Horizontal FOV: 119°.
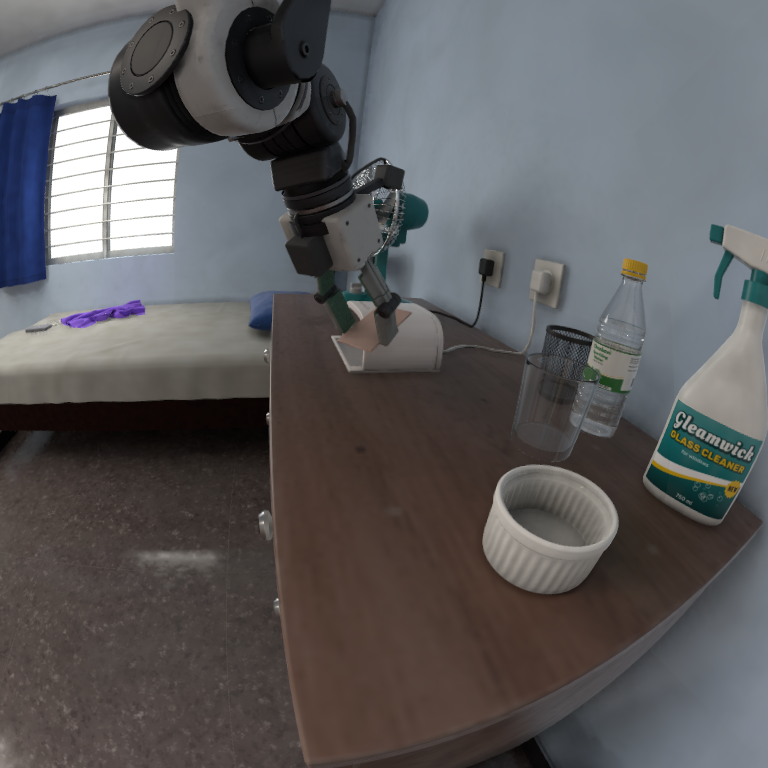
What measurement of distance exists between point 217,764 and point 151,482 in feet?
3.94

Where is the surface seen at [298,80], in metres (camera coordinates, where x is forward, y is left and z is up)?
(0.141, 0.044, 0.155)

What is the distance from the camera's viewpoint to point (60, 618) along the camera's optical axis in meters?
0.67

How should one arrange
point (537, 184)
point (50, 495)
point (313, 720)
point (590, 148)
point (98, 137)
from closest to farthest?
point (313, 720) → point (590, 148) → point (537, 184) → point (50, 495) → point (98, 137)

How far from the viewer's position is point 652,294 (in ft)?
1.36

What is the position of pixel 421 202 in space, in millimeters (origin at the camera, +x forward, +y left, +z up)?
(880, -98, 473)

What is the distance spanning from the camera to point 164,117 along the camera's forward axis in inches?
5.30

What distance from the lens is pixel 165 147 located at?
170 mm

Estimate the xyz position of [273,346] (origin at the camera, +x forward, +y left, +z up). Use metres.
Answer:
(0.594, 0.184, 0.063)

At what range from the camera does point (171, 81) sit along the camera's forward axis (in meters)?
0.12

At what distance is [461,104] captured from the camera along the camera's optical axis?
2.818ft

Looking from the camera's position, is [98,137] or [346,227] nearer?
[346,227]

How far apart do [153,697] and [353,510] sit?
0.98 meters

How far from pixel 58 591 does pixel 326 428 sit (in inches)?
50.22

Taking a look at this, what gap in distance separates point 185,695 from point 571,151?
1506 mm

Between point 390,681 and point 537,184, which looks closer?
point 390,681

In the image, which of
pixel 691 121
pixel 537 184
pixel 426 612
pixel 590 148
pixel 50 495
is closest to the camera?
pixel 426 612

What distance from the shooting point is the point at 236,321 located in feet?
5.97

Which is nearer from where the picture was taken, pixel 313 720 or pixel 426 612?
pixel 313 720

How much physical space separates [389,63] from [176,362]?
72.82 inches

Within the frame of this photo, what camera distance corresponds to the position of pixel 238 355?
1368 mm

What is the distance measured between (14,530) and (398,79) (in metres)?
2.63

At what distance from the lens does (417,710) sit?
127mm
